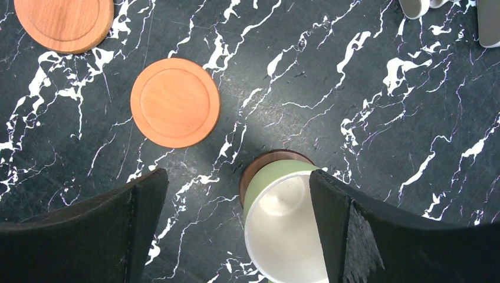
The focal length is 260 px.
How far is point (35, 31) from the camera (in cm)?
24.4
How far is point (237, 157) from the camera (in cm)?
27.1
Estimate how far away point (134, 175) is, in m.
0.268
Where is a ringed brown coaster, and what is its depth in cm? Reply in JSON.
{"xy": [174, 97], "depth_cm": 25.6}
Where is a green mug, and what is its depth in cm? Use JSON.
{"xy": [282, 236], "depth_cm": 23.6}
